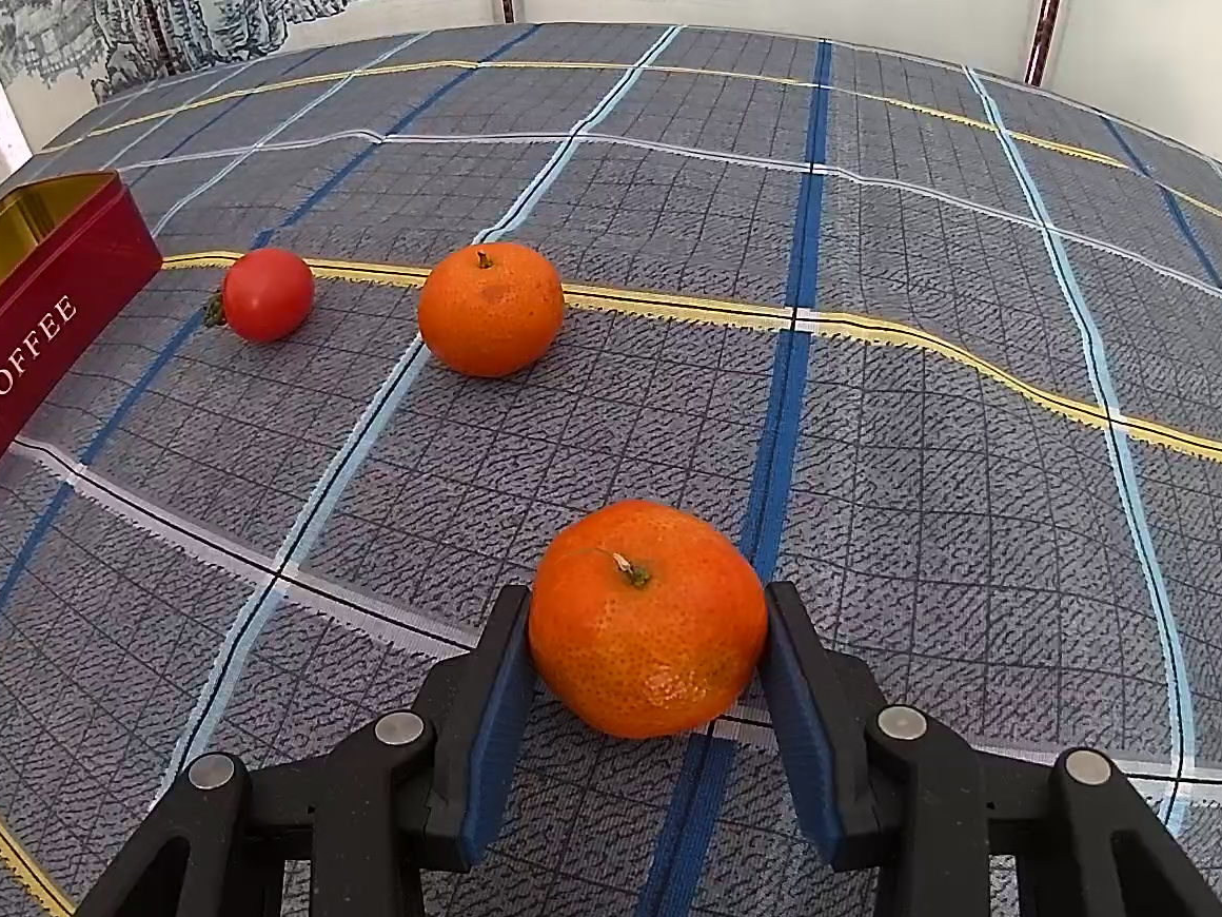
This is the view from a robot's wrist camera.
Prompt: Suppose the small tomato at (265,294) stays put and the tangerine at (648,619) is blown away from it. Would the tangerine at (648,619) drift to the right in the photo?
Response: yes

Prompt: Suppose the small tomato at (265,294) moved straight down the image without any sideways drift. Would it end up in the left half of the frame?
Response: yes

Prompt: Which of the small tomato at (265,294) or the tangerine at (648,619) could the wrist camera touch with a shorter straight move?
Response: the tangerine

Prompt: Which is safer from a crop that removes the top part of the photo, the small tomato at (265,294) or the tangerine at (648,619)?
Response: the tangerine

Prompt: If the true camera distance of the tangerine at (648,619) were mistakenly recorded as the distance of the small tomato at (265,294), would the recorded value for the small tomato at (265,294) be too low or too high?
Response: too low

